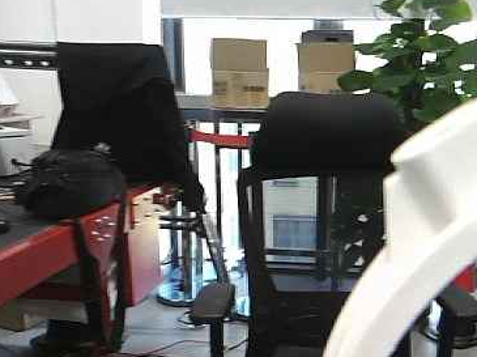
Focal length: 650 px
The span of the black bag along its longest direction is 0.3 meters.
From the look of it, the black bag is 1.6 meters from the camera.
